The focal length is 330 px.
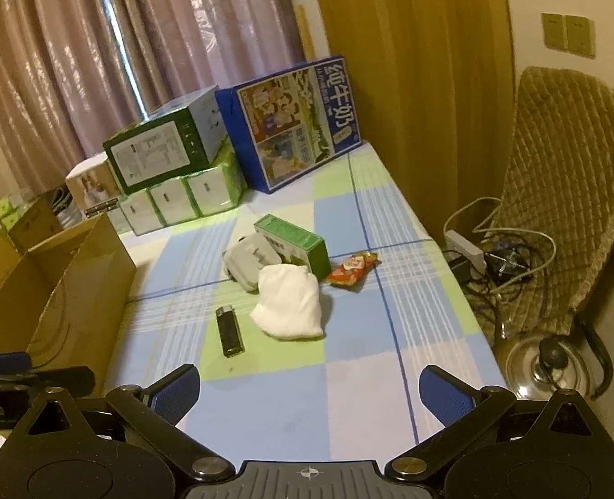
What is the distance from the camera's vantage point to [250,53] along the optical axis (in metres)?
1.42

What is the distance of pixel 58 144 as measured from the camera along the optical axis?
1.45m

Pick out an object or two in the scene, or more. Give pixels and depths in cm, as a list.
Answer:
- white folded cloth (290, 307): 37.5 cm
- red snack packet (353, 267): 42.5 cm
- grey plug adapter (250, 261): 44.6 cm
- open cardboard box (78, 276): 38.8 cm
- blue milk carton (297, 117): 66.1 cm
- metal kettle (546, 372): 37.7 cm

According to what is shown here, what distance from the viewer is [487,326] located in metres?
0.70

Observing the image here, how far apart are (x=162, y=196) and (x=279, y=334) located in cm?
43.4

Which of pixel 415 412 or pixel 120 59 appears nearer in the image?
pixel 415 412

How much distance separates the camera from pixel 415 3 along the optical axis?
0.64 meters

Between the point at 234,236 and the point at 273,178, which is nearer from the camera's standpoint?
the point at 234,236

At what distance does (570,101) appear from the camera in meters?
0.51

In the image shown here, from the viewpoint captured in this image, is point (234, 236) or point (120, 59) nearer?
point (234, 236)

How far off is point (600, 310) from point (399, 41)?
81.0 centimetres

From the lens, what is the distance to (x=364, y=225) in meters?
0.52

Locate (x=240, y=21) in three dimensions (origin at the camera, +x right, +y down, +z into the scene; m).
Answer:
(-0.307, -1.084, 1.324)

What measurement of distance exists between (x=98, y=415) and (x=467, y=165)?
1.03 metres

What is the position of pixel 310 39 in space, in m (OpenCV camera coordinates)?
(0.011, -0.695, 0.968)

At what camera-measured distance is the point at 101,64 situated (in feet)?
4.23

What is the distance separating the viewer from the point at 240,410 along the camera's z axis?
310 mm

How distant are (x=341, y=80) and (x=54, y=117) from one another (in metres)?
1.61
